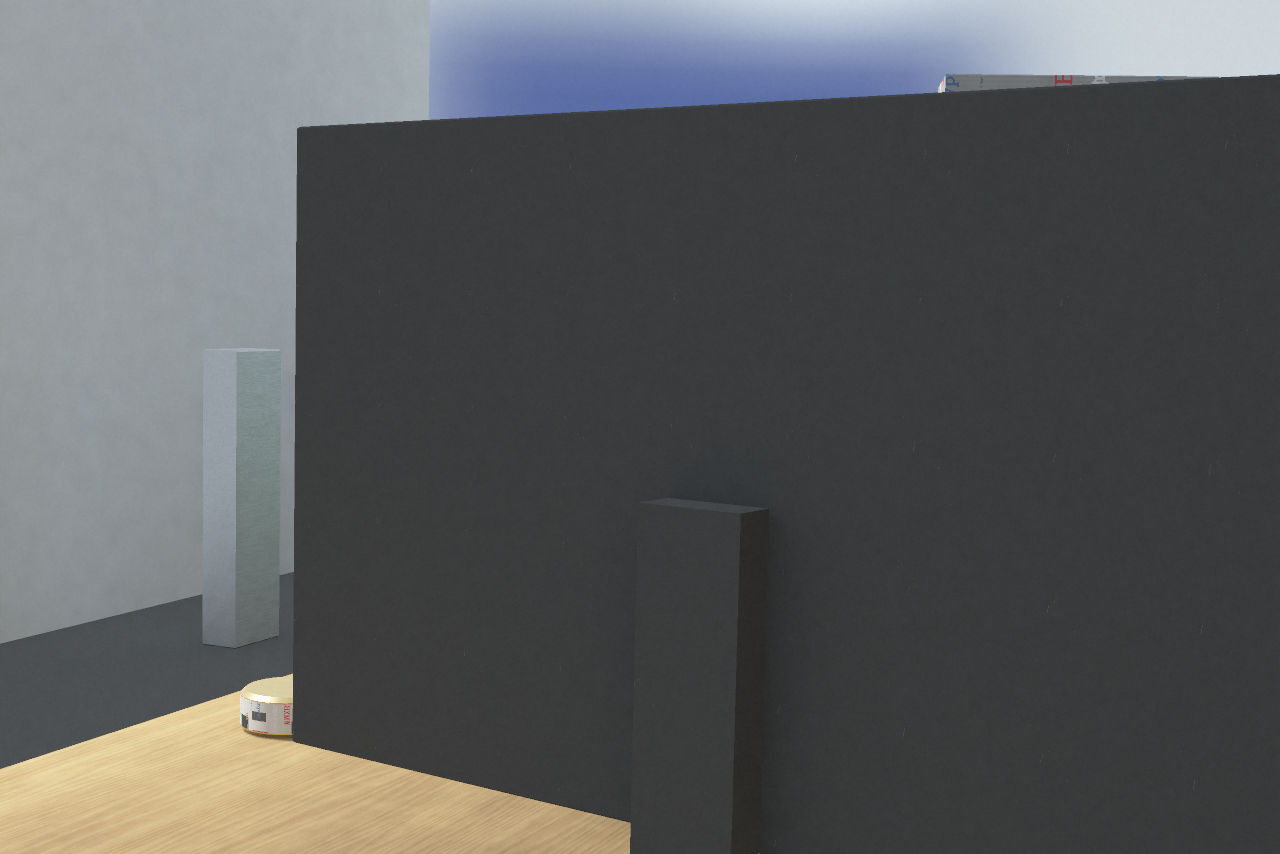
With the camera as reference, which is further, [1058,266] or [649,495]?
[649,495]

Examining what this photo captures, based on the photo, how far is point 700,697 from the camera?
0.75 m

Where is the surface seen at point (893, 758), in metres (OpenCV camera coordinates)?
(0.111, 0.145, 0.727)

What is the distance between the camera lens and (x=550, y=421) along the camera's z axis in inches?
32.46

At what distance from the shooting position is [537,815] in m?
1.20

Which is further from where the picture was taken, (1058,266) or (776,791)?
(776,791)

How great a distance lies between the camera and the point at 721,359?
76.6 centimetres

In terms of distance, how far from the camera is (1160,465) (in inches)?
25.77

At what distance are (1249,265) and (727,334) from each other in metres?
0.23

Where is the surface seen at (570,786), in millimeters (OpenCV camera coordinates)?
(-35, 180, 829)

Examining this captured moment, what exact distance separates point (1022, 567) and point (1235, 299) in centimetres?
13.8

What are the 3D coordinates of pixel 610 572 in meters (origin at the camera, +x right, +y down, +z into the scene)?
(-0.014, 0.071, 0.808)

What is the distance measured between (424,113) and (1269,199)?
5973 mm

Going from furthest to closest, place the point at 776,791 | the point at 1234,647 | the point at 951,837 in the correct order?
the point at 776,791 > the point at 951,837 > the point at 1234,647

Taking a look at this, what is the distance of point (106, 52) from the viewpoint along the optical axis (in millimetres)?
4754

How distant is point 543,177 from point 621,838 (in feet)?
1.73

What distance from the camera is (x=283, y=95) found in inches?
218.46

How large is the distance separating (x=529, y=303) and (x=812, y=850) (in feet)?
0.97

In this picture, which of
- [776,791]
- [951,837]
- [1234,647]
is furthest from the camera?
[776,791]

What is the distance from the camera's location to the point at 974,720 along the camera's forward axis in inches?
27.74

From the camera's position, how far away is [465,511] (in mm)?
859

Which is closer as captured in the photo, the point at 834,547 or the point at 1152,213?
the point at 1152,213
